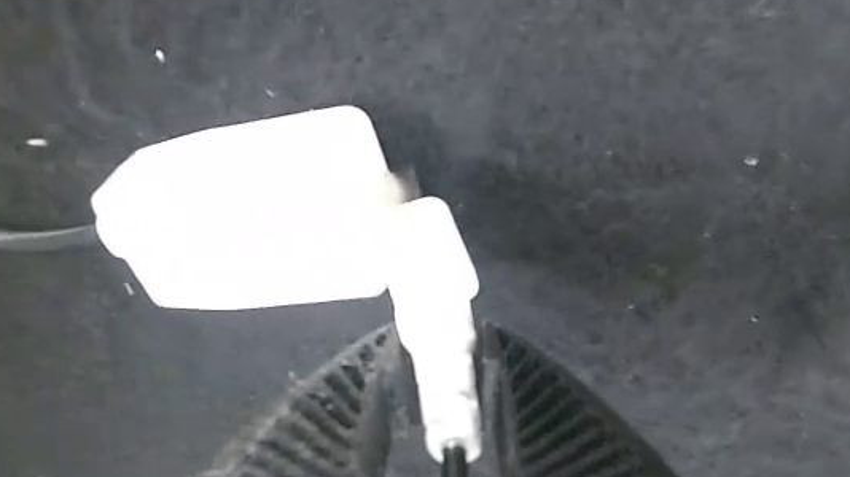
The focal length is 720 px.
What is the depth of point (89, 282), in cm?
15.8
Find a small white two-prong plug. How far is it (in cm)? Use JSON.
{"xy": [433, 291], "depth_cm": 12.1}
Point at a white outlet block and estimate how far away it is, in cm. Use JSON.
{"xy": [247, 210], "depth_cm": 12.6}
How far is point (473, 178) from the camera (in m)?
0.132
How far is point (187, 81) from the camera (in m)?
0.125
